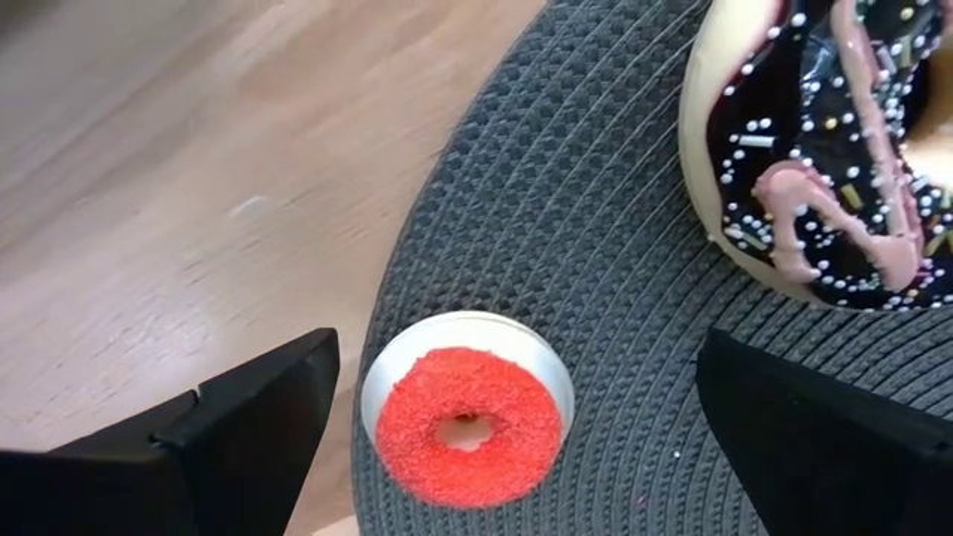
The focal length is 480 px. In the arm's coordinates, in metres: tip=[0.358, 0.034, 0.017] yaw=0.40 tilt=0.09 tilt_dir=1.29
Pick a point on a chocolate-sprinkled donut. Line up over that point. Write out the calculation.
Chocolate-sprinkled donut: at (819, 164)
Going straight down, the gripper lands at: (524, 356)
Error right in the image: about 0.046 m
Error up in the image: about 0.044 m
Image right, in the arm's axes = (cos(yaw), sin(yaw)) = (cos(0.40), sin(0.40)) = (0.921, 0.389)
Image up, in the arm's axes = (-sin(yaw), cos(yaw)) = (-0.389, 0.921)
Move = error right * image right + error up * image up = 0.046 * (0.921, 0.389) + 0.044 * (-0.389, 0.921) = (0.025, 0.058) m
New position = tip + move = (0.358, 0.034) + (0.025, 0.058) = (0.383, 0.092) m
Distance to move = sqrt(0.025^2 + 0.058^2) = 0.063 m
Lined up to begin with (within 0.02 m)? 0.063 >= 0.02, so no
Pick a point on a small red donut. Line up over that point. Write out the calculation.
Small red donut: at (469, 429)
Going straight down, the gripper lands at: (524, 356)
Error right in the image: about -0.013 m
Error up in the image: about -0.014 m
Image right, in the arm's axes = (cos(yaw), sin(yaw)) = (cos(0.40), sin(0.40)) = (0.921, 0.389)
Image up, in the arm's axes = (-sin(yaw), cos(yaw)) = (-0.389, 0.921)
Move = error right * image right + error up * image up = -0.013 * (0.921, 0.389) + (-0.014) * (-0.389, 0.921) = (-0.007, -0.018) m
New position = tip + move = (0.358, 0.034) + (-0.007, -0.018) = (0.351, 0.016) m
Distance to move = sqrt((-0.007)^2 + (-0.018)^2) = 0.019 m
Lined up to begin with (within 0.02 m)? 0.019 < 0.02, so yes
